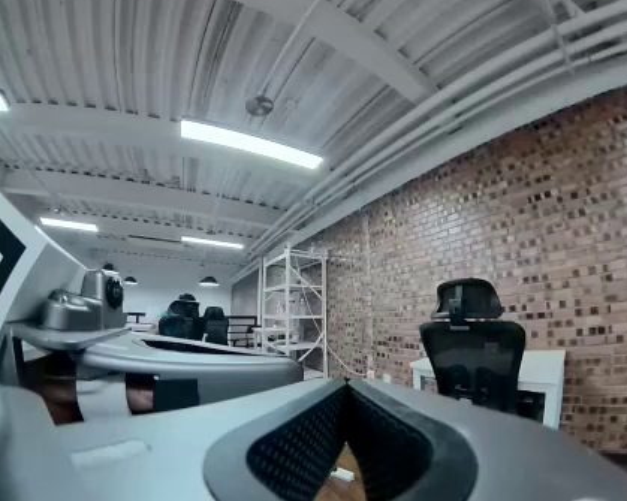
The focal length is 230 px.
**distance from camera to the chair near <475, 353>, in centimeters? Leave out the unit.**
78.3

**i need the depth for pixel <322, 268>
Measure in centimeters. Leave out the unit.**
330.0

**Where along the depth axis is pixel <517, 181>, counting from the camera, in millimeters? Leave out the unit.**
1198

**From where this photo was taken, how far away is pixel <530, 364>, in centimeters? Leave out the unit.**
77.2

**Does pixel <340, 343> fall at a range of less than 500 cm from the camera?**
Yes

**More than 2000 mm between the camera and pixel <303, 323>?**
Yes

